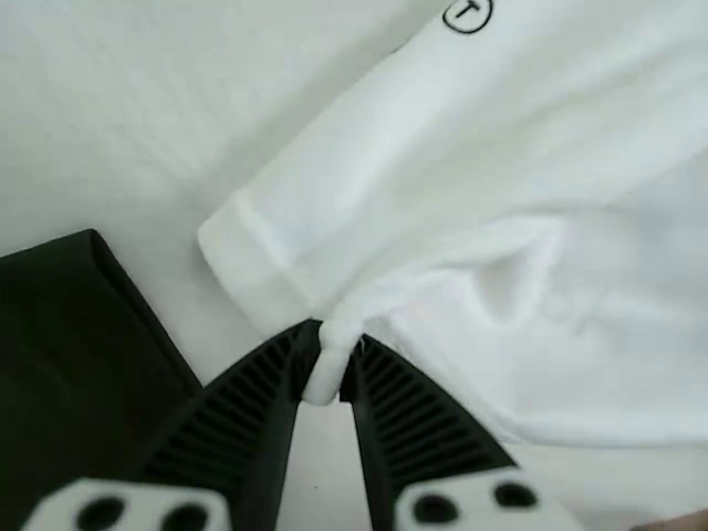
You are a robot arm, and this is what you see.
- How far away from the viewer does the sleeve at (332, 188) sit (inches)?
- ~5.5 inches.
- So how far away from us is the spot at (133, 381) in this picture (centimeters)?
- ~17.0 centimeters.
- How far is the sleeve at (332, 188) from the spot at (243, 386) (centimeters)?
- ~6.2 centimeters.
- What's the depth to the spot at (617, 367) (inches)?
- ~6.8 inches.
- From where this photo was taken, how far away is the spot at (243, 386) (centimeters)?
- ~10.4 centimeters.
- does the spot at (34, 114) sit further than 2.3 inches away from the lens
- Yes.
